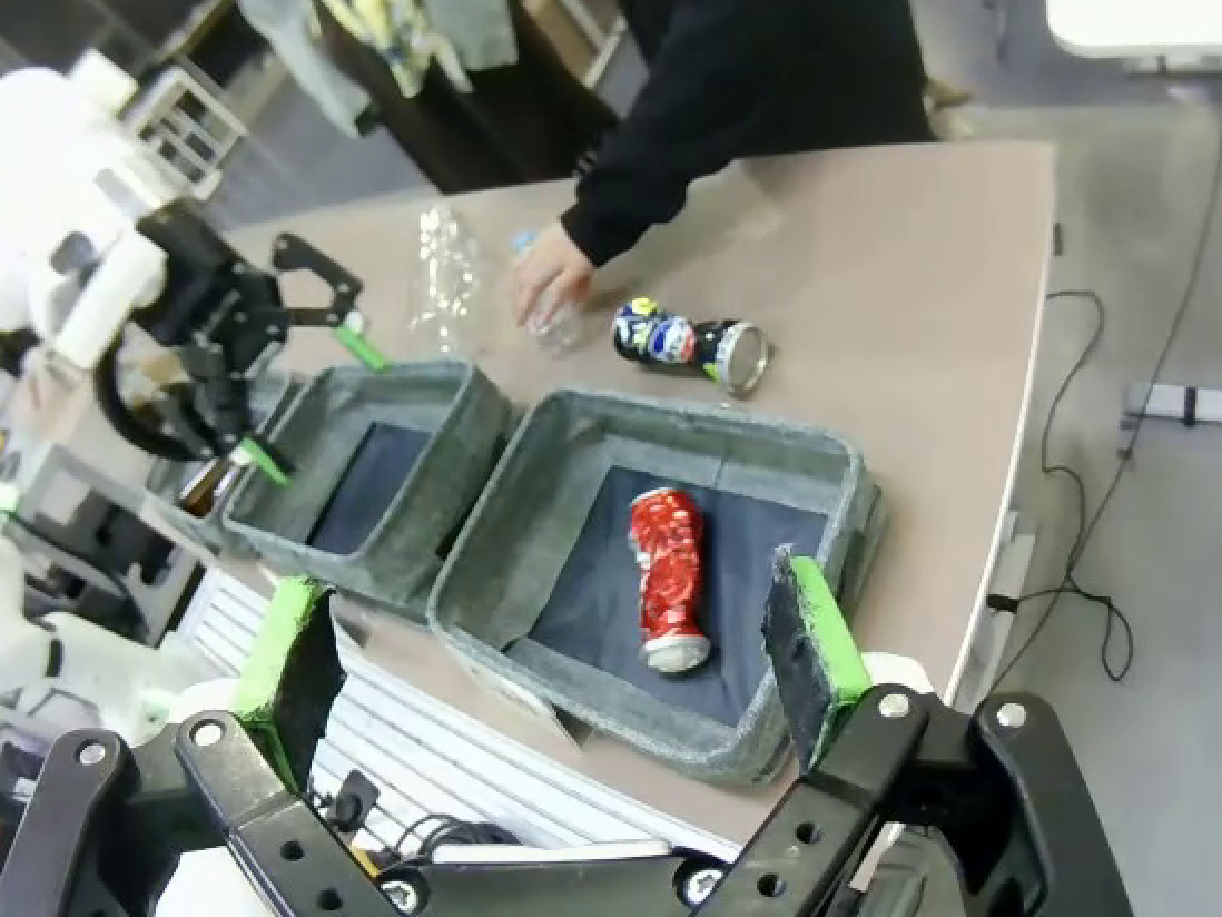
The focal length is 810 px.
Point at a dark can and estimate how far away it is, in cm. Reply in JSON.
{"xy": [731, 350], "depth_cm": 61.2}
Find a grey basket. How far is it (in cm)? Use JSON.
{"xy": [508, 559], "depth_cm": 66.2}
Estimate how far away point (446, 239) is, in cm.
105.3
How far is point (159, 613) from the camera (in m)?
2.486
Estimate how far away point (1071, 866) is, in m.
0.069
